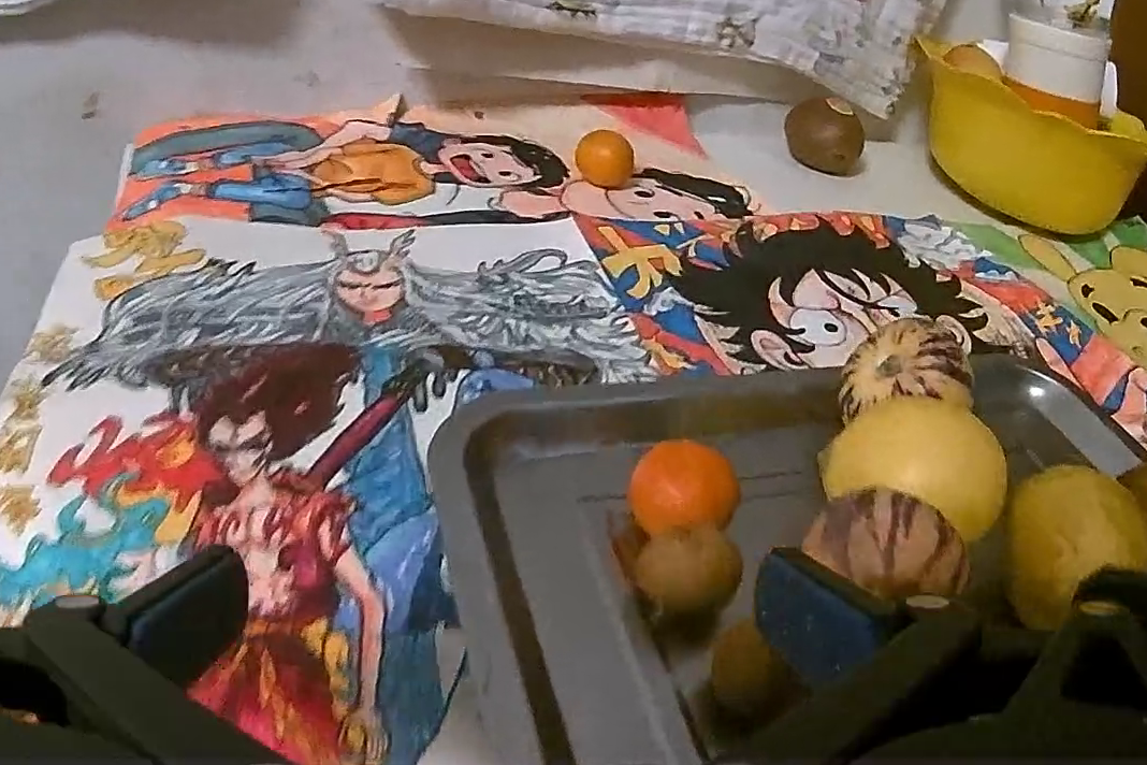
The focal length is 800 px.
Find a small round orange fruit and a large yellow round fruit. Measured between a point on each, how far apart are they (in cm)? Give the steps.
Small round orange fruit: pixel (682, 480), depth ≈ 22.8 cm
Large yellow round fruit: pixel (920, 447), depth ≈ 21.3 cm
Gap in the image plane ≈ 7.3 cm
Depth gap = 22.8 − 21.3 = 1.5 cm
Straight-line distance = √(gap in the image plane² + depth gap²) = √(7.3² + 1.5²) = 7.5 cm
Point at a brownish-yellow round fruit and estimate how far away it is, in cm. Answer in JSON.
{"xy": [1075, 524], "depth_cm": 18.5}
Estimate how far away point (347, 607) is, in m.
0.214
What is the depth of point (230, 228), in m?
0.362
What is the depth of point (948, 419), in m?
0.218
